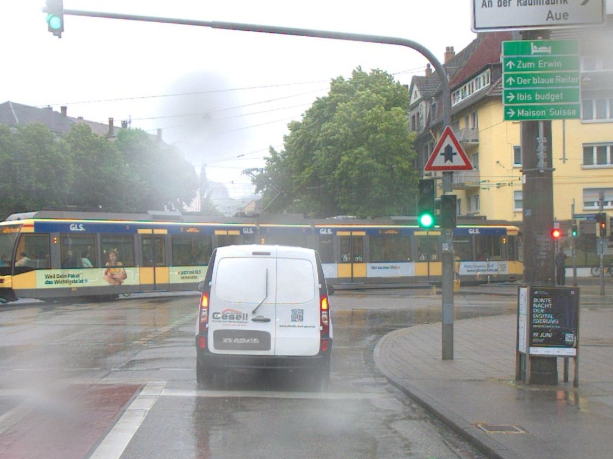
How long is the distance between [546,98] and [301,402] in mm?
5037

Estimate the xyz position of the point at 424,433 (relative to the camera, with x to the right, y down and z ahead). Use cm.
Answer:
(109, 180, 810)

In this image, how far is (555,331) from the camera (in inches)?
461

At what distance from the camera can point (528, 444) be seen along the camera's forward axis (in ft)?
24.5

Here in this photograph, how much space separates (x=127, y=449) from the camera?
7292mm

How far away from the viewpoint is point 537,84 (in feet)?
38.3

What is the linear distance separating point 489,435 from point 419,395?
2.74 meters

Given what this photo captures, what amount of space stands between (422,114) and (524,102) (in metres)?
1.36

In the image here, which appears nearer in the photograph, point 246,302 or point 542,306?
point 246,302

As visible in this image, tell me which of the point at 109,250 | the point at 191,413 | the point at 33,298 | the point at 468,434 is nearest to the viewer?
the point at 468,434

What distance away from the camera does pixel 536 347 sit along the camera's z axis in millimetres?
11707

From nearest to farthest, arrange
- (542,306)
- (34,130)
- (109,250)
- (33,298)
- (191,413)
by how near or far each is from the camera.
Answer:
1. (191,413)
2. (542,306)
3. (33,298)
4. (109,250)
5. (34,130)

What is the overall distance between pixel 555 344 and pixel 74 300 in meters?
23.7

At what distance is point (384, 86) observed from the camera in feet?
40.3

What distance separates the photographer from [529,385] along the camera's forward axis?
11502 millimetres

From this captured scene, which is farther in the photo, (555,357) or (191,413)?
(555,357)

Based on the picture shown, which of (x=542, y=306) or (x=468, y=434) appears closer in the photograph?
(x=468, y=434)

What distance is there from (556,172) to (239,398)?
5095 millimetres

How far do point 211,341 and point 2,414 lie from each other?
274 centimetres

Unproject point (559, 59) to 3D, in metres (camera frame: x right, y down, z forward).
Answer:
(3.29, -2.11, 11.63)

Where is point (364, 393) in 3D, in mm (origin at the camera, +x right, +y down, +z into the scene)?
(704, 1902, 10584)

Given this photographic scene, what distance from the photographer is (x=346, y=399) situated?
34.3 feet

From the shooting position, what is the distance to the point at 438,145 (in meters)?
14.9
